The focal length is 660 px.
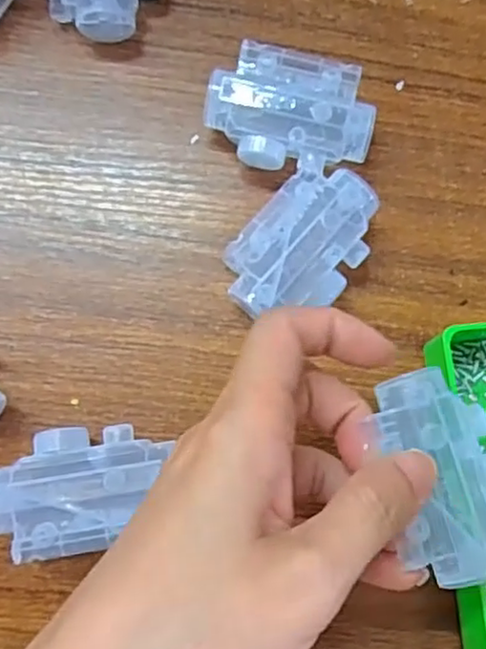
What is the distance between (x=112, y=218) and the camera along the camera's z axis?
0.941 ft

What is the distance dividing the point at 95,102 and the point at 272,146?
3.23 inches

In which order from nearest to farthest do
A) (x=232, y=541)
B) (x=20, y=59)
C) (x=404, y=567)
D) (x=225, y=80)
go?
(x=232, y=541)
(x=404, y=567)
(x=225, y=80)
(x=20, y=59)

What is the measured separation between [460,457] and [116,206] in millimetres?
175

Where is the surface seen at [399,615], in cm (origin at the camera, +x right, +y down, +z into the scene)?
(6.5, 12.0, 26.6)

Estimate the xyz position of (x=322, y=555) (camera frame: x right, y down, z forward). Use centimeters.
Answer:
(2.1, 6.0, 16.7)

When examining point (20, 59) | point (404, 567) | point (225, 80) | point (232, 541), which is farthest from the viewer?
point (20, 59)

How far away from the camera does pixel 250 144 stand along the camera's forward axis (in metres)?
0.274

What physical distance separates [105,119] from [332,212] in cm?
10.9

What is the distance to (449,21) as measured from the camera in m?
0.304

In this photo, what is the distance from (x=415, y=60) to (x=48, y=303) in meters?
0.199

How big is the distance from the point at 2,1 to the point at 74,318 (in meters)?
0.141

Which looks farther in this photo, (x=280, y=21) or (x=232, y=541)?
(x=280, y=21)

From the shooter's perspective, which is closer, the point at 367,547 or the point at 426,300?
the point at 367,547

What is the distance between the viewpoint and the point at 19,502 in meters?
0.243

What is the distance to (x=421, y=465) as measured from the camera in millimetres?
204

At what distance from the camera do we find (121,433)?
25.9 cm

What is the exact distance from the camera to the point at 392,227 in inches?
11.39

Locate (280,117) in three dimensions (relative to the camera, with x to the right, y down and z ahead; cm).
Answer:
(1.6, -8.5, 26.9)

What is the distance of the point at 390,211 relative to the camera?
11.47 inches

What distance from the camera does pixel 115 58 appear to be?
29.8 cm

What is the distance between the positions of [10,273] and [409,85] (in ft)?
0.642

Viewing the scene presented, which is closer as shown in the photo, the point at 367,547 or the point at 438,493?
the point at 367,547
